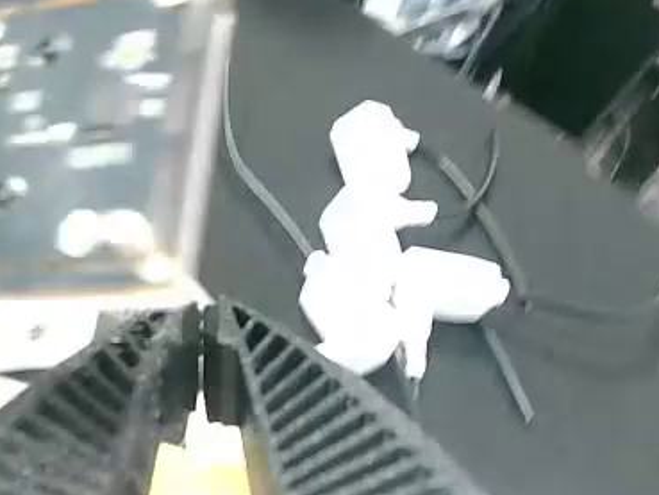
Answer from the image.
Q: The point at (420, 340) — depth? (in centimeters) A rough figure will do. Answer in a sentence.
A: Along the camera's viewing axis, the point at (420, 340) is 38 cm out.
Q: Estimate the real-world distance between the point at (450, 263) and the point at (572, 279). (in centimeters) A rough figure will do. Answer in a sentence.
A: The straight-line distance between the point at (450, 263) and the point at (572, 279) is 8 cm.
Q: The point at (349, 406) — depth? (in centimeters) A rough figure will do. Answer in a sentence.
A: Looking through the camera, the point at (349, 406) is about 10 cm away.
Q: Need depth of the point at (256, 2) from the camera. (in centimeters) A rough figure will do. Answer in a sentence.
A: The point at (256, 2) is at a depth of 49 cm.
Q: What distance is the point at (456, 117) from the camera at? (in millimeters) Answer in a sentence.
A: In camera coordinates, the point at (456, 117) has a depth of 489 mm.
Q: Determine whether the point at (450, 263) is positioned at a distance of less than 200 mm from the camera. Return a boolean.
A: False
